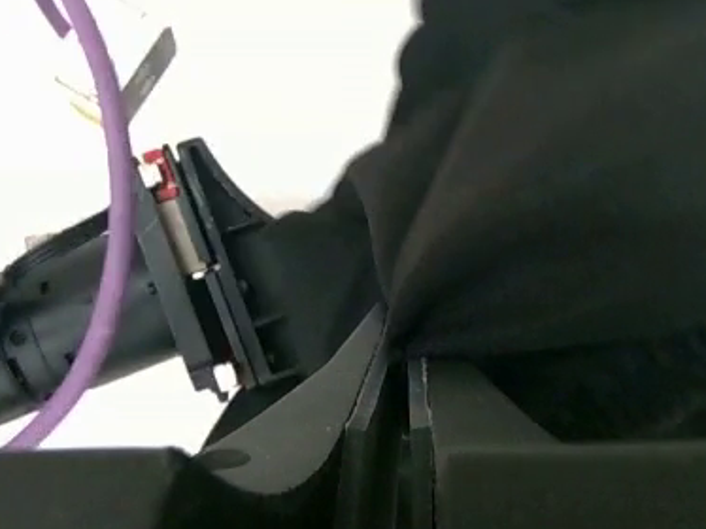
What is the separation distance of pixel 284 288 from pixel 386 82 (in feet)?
0.42

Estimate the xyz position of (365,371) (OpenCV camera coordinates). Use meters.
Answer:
(0.002, 0.015, 0.105)

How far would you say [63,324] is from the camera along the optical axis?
0.921 feet

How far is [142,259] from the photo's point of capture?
0.28 m

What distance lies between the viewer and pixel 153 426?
19.32 inches

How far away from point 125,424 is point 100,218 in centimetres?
24.5

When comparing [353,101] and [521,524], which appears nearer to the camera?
[521,524]

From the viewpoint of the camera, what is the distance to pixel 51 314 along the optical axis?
0.28 metres

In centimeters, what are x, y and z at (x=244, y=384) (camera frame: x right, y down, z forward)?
(-4.0, 4.5, 29.0)

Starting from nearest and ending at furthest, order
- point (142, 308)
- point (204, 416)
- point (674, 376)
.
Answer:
point (674, 376) < point (142, 308) < point (204, 416)

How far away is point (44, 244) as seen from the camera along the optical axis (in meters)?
0.29

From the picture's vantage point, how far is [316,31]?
1.264 feet

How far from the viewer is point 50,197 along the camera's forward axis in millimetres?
519

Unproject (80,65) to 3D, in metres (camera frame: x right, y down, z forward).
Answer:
(-0.103, -0.076, 0.289)

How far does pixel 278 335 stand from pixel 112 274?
0.06 metres

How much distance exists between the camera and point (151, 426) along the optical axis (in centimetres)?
49.2

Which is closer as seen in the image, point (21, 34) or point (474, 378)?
point (474, 378)

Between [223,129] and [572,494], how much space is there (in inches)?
16.27

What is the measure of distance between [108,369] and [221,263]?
58mm

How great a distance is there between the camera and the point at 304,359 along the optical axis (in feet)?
0.96

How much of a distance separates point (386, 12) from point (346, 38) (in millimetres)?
26

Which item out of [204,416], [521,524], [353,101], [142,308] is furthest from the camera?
[204,416]
